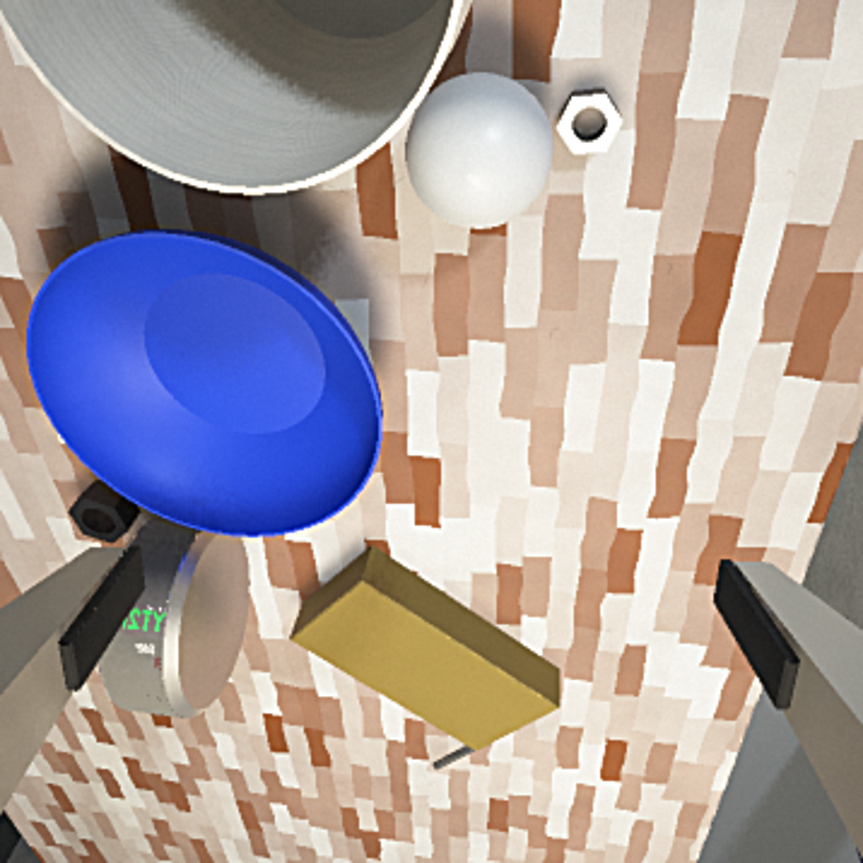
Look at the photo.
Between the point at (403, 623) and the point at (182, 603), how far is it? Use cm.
Roughly 10.1 cm
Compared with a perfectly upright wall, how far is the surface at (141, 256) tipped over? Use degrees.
Roughly 48°
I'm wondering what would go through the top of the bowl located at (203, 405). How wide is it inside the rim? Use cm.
Roughly 12.8 cm
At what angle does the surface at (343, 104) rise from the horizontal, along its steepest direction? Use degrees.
Roughly 86°
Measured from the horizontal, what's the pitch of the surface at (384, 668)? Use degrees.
Roughly 0°
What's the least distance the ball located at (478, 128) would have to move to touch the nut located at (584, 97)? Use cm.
Roughly 0.5 cm
